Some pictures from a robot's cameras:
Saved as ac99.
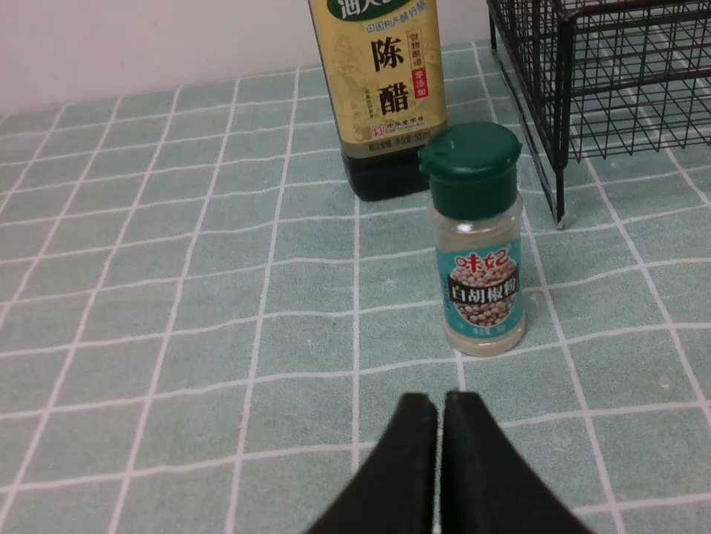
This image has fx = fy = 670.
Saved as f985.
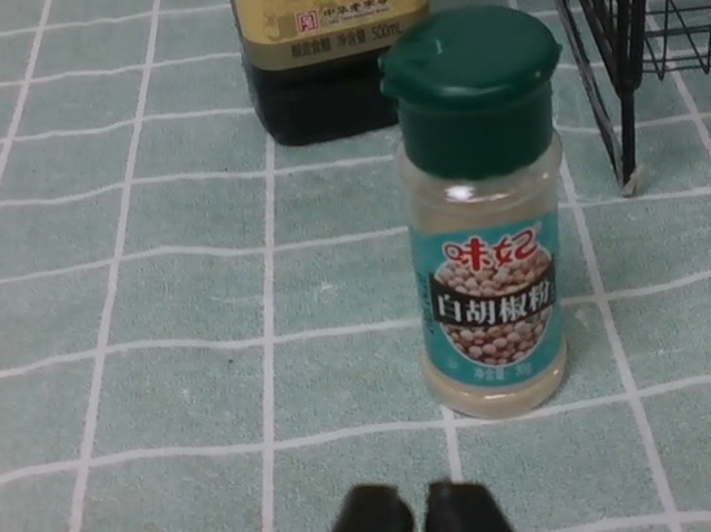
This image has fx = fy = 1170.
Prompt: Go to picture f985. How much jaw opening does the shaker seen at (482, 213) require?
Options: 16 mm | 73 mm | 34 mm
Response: 34 mm

